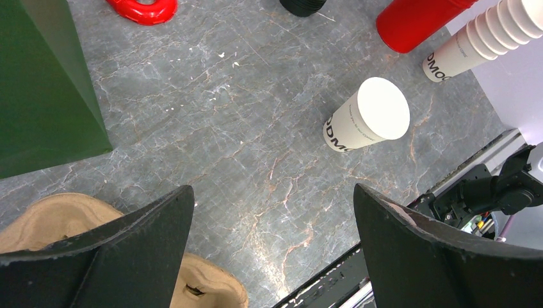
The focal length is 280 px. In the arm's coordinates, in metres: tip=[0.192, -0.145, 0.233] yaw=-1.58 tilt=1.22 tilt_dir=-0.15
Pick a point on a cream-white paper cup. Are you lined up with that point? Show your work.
Cream-white paper cup: pixel (368, 121)
Where the gripper would land if lowered vertically: (208, 221)
Offset right in the image ≈ 0.176 m
Offset up in the image ≈ 0.119 m
Image right, in the arm's axes = (cos(yaw), sin(yaw)) = (cos(-1.58), sin(-1.58)) = (-0.009, -1.000)
Image up, in the arm's axes = (-sin(yaw), cos(yaw)) = (1.000, -0.009)
Move = offset right × image right + offset up × image up = 0.176 × (-0.009, -1.000) + 0.119 × (1.000, -0.009) = (0.117, -0.177) m
New position = tip + move = (0.192, -0.145) + (0.117, -0.177) = (0.309, -0.322) m
Distance to move = √(0.117² + (-0.177)²) = 0.212 m
Lined up (within 0.02 m)? 0.212 ≥ 0.02, so no
